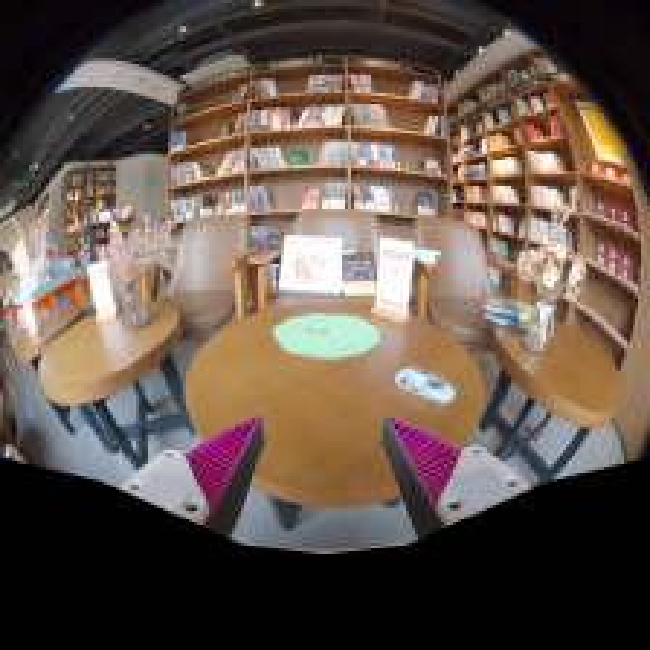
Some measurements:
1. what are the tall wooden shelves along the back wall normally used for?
they're used for storing and displaying books.
2. Depth reading at the green round mat @ <326, 338>, in inches? Use a full sentence.
Looking through the camera, the green round mat @ <326, 338> is about 23.3 inches away.
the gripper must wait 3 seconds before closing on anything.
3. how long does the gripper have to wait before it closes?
it has to wait 3 seconds before closing.
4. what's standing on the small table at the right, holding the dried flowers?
a glass vase
5. How much further from the lens than the round wooden table @ <291, 407> is the white sign @ <311, 268>, in inches? Use a full sentence.
The white sign @ <311, 268> sits deeper in the scene than the round wooden table @ <291, 407>, by 33.1 inches.
6. Can you tell how far the card stand @ <396, 280> is from the camera, in inches? Use a full sentence.
Relative to the camera, the card stand @ <396, 280> sits at a depth of 26.0 inches.
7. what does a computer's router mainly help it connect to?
a network or the internet
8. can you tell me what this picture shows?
a gripper with two pink-lined fingers faces a round wooden table in a bookshop-like seating area with chairs, dried flowers and shelves full of books.
